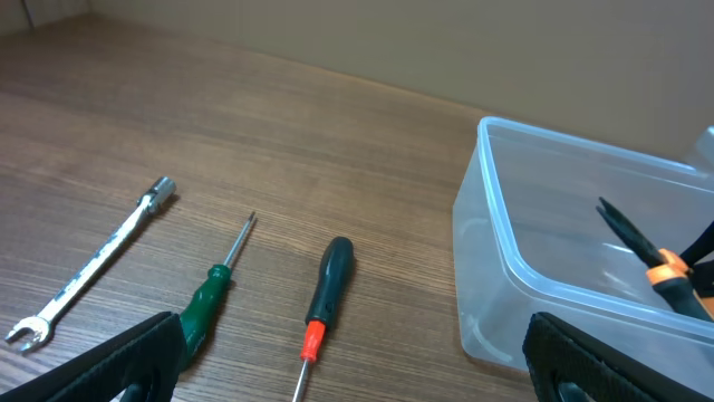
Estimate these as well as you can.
What is the forward (approach-axis) distance from the jaw tips to the green-handled screwdriver at pixel <199, 313>? Roughly is fine. Answer in a sentence. The axial distance from the jaws to the green-handled screwdriver at pixel <199, 313> is 97 mm.
What is the forward (approach-axis) distance from the jaw tips to the black-handled screwdriver at pixel <338, 257>? Roughly is fine. Answer in a sentence. The axial distance from the jaws to the black-handled screwdriver at pixel <338, 257> is 153 mm.
What is the forward (approach-axis) distance from the jaw tips to the pliers? Roughly is fine. Answer in a sentence. The axial distance from the jaws to the pliers is 130 mm.
What is the forward (approach-axis) distance from the jaw tips to the slim steel wrench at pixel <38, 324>? Roughly is fine. Answer in a sentence. The axial distance from the jaws to the slim steel wrench is 82 mm.
The pliers, left or right of the fingertips, and how much? Roughly is fine. Answer in a sentence. The horizontal offset in the image from the tool tip to the pliers is 225 mm to the right.
Does the black-handled screwdriver at pixel <338, 257> lie on the left-hand or right-hand side of the gripper? Answer in a sentence. Horizontally, the black-handled screwdriver at pixel <338, 257> is offset from the gripper to the left.
